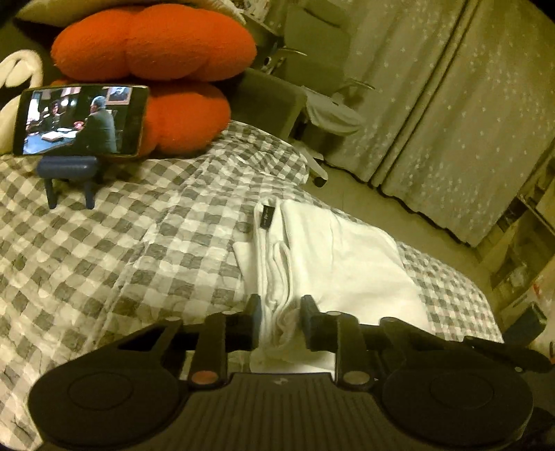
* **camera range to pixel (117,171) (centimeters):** 28.5
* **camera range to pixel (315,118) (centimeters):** 114.2
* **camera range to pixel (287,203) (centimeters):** 23.6
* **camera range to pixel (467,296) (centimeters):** 37.9
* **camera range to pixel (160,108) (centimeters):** 30.3
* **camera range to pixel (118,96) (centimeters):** 19.8
